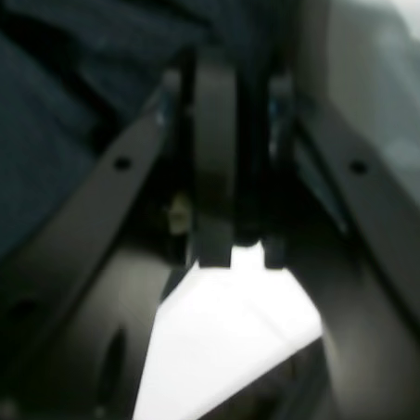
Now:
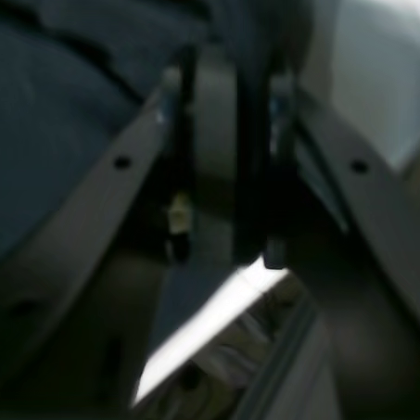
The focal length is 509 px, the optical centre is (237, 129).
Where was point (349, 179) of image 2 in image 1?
on the gripper
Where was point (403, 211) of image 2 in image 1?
on the gripper
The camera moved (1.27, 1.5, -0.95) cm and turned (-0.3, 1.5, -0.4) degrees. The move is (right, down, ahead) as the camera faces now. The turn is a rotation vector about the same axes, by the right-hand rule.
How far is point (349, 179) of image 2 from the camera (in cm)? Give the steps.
Same point in image 1: it moves with the camera, so can't triangulate
Depth by eye ≈ 8.0 cm
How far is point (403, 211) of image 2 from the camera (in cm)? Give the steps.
Same point in image 1: it moves with the camera, so can't triangulate
Depth by eye ≈ 7.3 cm
